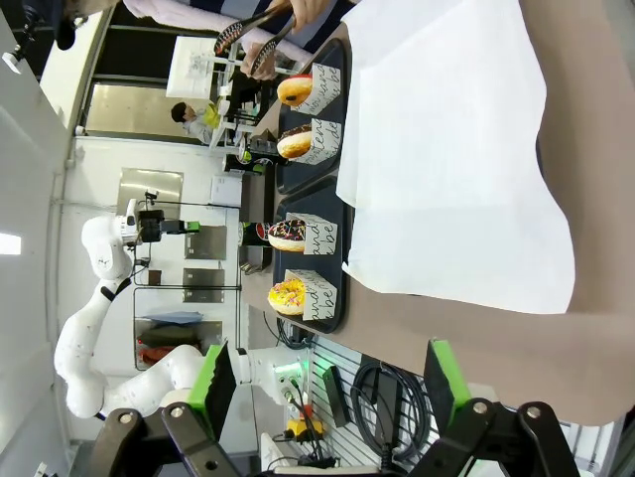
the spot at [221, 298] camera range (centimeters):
431
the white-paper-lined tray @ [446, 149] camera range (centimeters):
34
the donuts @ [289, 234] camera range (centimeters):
58
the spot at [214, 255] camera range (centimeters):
427
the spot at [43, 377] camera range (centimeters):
296
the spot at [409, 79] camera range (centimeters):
39
